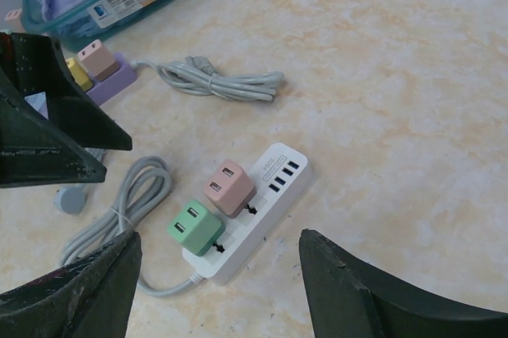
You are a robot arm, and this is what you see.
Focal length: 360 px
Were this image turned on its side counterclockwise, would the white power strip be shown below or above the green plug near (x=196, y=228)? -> above
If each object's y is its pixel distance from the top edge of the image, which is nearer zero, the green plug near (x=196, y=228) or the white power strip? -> the white power strip
